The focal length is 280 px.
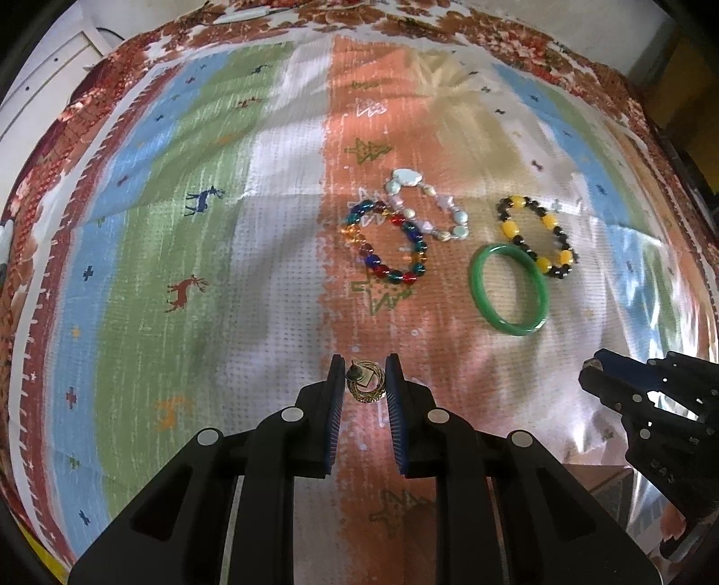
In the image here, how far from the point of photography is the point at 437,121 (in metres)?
0.254

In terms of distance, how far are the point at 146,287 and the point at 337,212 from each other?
0.160 meters

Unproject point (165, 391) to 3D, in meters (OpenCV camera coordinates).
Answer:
(-0.130, 0.061, 0.138)

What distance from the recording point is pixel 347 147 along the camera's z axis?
0.224m

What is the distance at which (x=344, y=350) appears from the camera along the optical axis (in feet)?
0.536

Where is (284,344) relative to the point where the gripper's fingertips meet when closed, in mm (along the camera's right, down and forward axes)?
(-48, -7, 29)

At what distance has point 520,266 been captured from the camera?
19.8cm

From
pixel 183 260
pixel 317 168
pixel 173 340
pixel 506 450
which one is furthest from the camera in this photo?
pixel 317 168

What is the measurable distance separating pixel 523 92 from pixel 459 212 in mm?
385

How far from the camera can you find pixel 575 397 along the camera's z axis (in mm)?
164

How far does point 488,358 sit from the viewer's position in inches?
6.70

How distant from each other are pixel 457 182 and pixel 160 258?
0.256 m

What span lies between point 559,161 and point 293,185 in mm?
316

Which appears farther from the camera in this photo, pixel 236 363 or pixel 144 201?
pixel 144 201

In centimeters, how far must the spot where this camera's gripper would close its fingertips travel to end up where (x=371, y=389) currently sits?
1.2

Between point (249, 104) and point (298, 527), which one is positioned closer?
point (298, 527)

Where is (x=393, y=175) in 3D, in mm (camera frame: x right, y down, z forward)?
(24, -102, 214)

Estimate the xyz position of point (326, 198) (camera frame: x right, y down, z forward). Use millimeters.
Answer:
(-30, -76, 202)

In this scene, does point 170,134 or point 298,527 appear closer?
point 298,527

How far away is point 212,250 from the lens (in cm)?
17.7

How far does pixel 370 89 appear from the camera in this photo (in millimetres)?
265

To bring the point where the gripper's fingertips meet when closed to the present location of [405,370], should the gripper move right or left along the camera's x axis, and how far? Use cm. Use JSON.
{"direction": "right", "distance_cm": 2.5}

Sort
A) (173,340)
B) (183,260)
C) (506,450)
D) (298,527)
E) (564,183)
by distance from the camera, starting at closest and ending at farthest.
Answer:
(506,450) < (298,527) < (173,340) < (183,260) < (564,183)

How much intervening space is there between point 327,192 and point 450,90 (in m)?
0.264

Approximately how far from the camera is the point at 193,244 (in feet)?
0.581

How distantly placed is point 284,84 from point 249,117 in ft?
0.260

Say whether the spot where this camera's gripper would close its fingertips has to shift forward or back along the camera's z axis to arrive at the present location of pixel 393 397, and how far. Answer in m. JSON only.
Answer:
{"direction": "back", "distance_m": 0.040}
